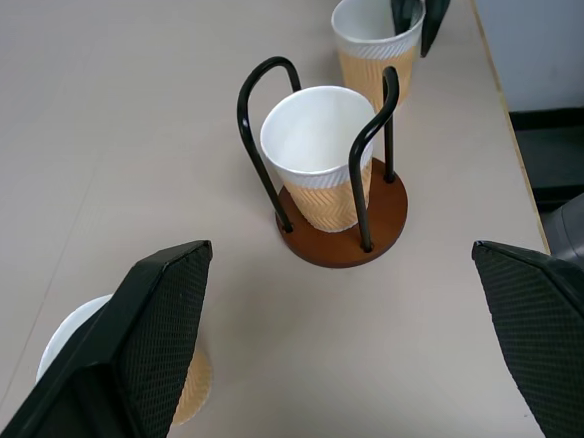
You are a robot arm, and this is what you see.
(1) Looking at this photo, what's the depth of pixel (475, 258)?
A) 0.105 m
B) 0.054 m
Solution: A)
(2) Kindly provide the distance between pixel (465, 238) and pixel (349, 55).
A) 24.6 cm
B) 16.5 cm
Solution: B)
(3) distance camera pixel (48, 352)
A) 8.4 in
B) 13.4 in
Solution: A)
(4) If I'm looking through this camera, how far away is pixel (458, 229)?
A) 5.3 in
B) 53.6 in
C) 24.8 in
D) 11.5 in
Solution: D)
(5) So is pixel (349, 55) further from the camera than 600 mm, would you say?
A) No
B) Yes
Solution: A)
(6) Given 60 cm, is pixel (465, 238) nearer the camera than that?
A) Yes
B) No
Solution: A)
